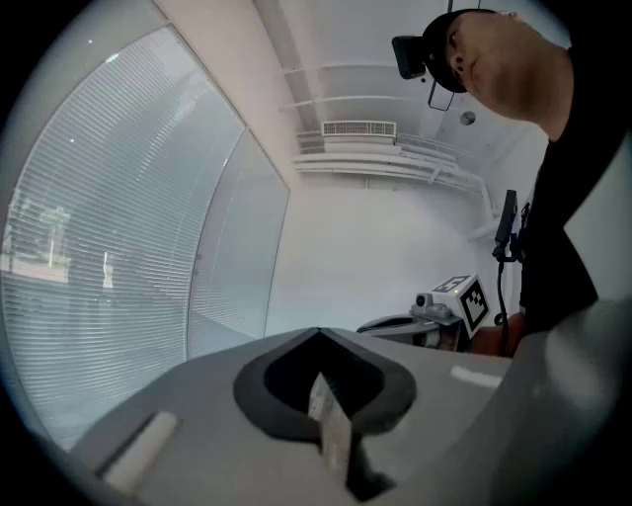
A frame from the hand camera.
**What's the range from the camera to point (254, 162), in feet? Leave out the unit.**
4

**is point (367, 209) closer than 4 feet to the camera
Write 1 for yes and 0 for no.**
0

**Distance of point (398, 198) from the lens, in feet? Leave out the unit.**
7

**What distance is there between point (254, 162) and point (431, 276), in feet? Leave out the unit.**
9

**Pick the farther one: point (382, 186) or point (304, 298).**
point (382, 186)

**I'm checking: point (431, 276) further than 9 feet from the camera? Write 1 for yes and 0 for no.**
0

